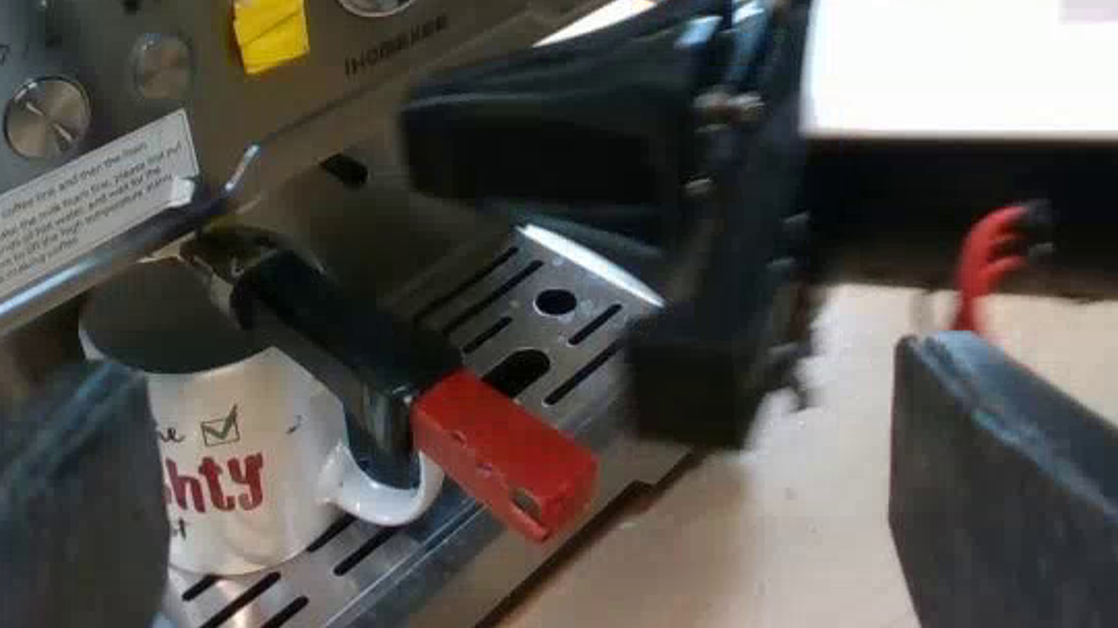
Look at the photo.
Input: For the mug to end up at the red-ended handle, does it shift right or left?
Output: Right.
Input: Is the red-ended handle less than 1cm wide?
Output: No.
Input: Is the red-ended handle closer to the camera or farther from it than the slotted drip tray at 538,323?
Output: Closer.
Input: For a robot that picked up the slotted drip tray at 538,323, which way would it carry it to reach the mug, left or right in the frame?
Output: Left.
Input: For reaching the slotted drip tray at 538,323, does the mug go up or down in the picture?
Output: Up.
